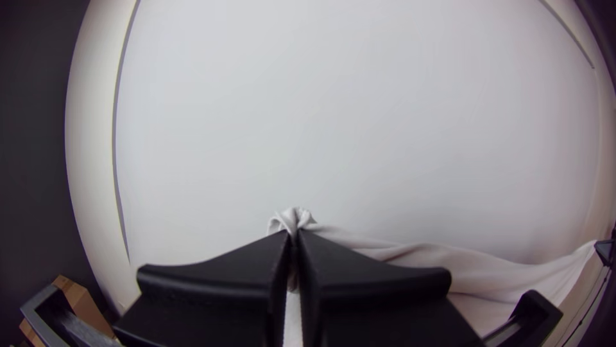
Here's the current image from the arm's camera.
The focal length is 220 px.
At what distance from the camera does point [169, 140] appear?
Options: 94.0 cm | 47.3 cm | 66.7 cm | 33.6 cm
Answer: 47.3 cm
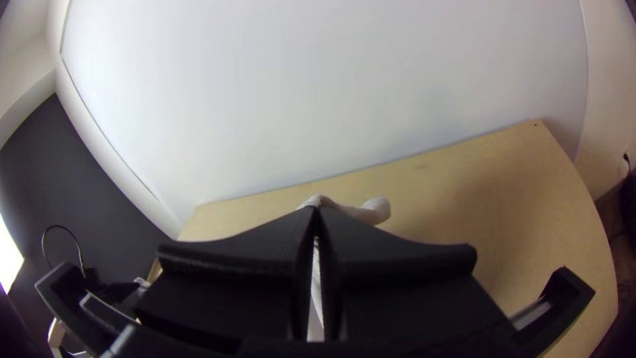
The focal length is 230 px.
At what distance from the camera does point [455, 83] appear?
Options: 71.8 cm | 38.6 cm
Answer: 38.6 cm
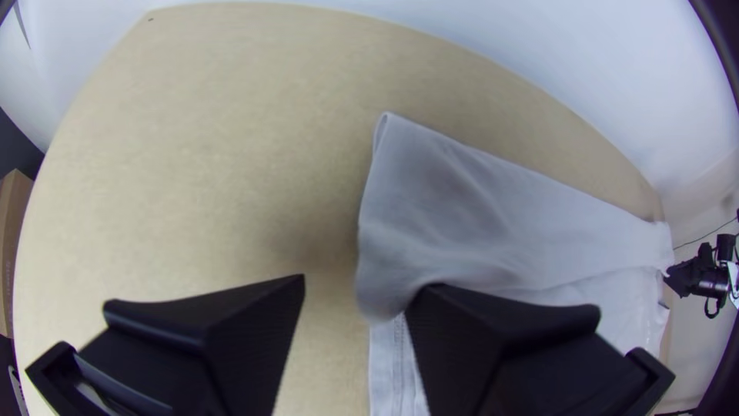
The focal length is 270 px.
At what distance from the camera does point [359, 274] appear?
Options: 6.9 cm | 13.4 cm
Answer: 13.4 cm
